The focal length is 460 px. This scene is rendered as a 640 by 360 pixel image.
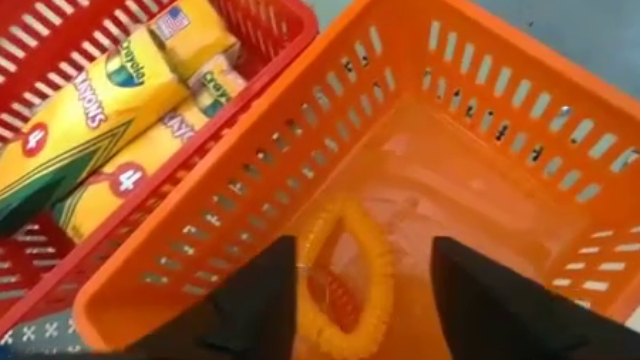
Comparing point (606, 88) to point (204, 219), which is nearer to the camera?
point (606, 88)

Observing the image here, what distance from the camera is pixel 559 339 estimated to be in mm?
61

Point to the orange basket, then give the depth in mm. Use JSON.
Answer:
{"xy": [444, 209], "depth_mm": 181}

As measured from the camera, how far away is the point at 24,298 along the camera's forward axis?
14.5 cm

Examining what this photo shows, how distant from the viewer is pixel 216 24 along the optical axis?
0.654 ft

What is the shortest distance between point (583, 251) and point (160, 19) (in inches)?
7.62

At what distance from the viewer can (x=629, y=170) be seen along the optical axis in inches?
5.26

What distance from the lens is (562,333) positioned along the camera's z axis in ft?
0.204

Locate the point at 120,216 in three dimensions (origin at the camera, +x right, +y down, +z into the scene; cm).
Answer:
(-6.3, 1.2, 14.7)

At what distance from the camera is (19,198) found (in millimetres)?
180

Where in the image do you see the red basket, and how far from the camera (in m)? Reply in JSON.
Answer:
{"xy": [27, 33], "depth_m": 0.196}

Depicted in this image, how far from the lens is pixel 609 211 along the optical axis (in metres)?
0.154

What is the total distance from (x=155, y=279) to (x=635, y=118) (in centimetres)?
15.3

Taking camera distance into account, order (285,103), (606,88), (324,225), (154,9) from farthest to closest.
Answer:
(154,9) → (324,225) → (285,103) → (606,88)

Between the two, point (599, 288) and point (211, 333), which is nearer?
point (211, 333)

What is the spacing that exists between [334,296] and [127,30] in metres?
0.156

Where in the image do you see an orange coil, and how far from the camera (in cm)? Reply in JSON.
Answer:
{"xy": [343, 279], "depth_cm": 18.1}

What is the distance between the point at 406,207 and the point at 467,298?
10.0 cm

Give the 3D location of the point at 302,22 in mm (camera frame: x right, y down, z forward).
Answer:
(-6, -52, 151)

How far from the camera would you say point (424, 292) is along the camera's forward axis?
6.92 inches
